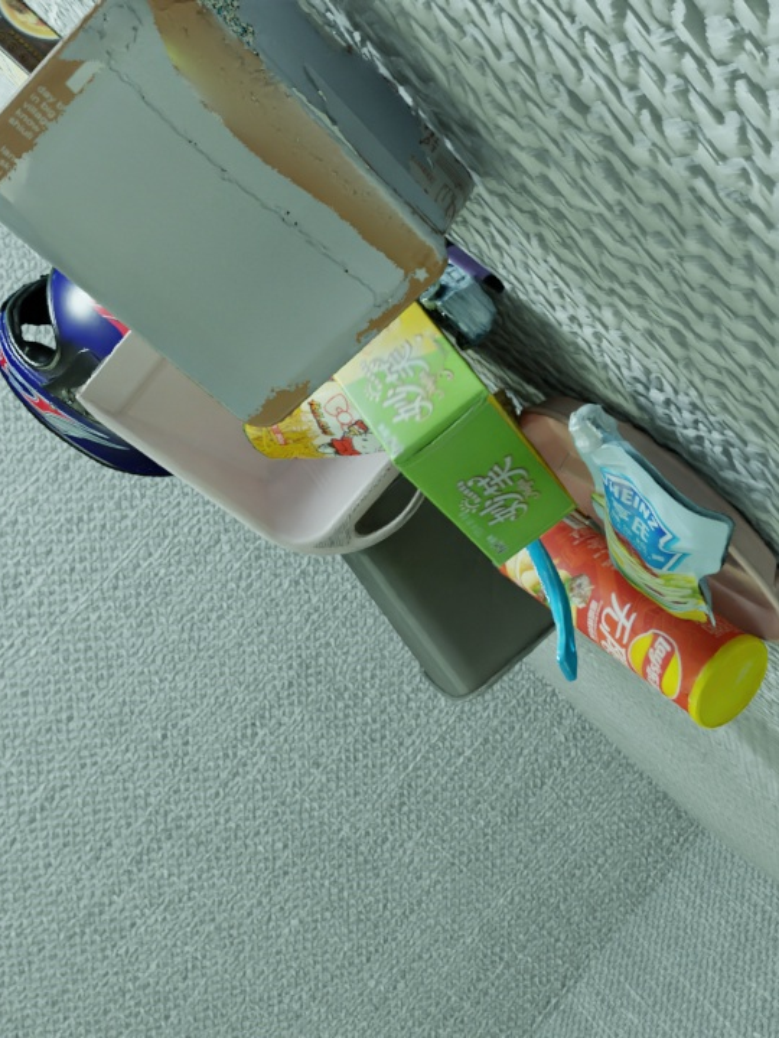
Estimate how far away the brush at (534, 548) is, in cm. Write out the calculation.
Opposite edges: (497, 395), (577, 678)
Actual size parallel to the image plane ≈ 20.1 cm
Apparent size = sqrt((577 - 497)^2 + (678 - 395)^2) = 294 px
Focal length ≈ 1320 px
Depth = focal length * actual size / apparent size = 1320 * 20.1 / 294 = 90.2 cm
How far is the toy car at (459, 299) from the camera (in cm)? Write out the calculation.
Opposite edges: (439, 278), (491, 332)
Actual size parallel to the image plane ≈ 4.5 cm
Apparent size = sqrt((491 - 439)^2 + (332 - 278)^2) = 75 px
Depth = focal length * actual size / apparent size = 1320 * 4.5 / 75 = 79.2 cm
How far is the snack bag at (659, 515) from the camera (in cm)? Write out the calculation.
Opposite edges: (582, 405), (713, 621)
Actual size parallel to the image plane ≈ 14.4 cm
Apparent size = sqrt((713 - 582)^2 + (621 - 405)^2) = 253 px
Depth = focal length * actual size / apparent size = 1320 * 14.4 / 253 = 75.1 cm
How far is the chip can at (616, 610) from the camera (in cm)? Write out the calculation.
Opposite edges: (541, 537), (751, 698)
Actual size parallel to the image plane ≈ 18.9 cm
Apparent size = sqrt((751 - 541)^2 + (698 - 537)^2) = 265 px
Depth = focal length * actual size / apparent size = 1320 * 18.9 / 265 = 94.1 cm
